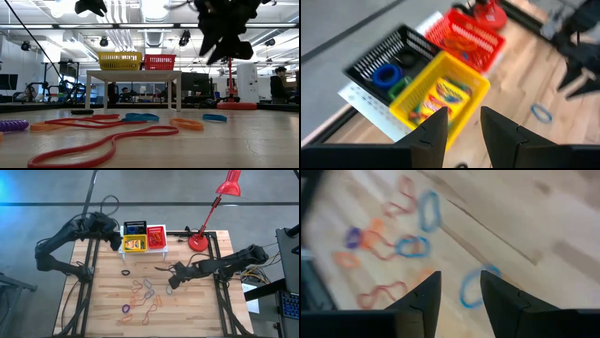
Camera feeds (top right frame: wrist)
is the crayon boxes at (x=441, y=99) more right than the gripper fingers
No.
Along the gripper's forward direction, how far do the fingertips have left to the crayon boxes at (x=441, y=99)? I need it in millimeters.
159 mm.
